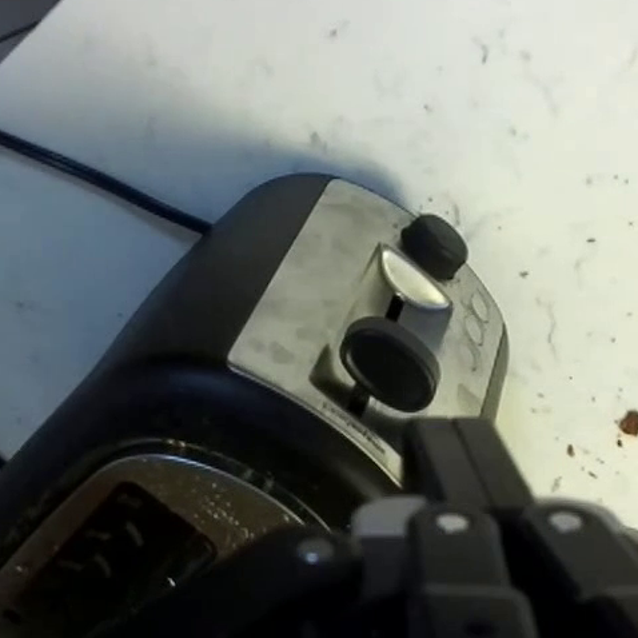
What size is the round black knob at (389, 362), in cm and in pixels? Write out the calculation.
Physical span ≈ 3.5 cm
Opposite edges: (343, 337), (436, 388)
Apparent span = √((436 − 343)² + (388 − 337)²) = 106 px
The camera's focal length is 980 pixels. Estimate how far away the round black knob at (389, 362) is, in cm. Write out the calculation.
Depth = focal length × physical span / apparent span = 980 × 3.5 / 106 = 32.4 cm
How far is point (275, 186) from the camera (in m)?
0.422
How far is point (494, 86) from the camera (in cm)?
40.6
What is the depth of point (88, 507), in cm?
32.3
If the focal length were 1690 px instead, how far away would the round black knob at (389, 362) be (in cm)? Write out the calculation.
Depth = focal length × physical span / apparent span = 1690 × 3.5 / 106 = 55.8 cm
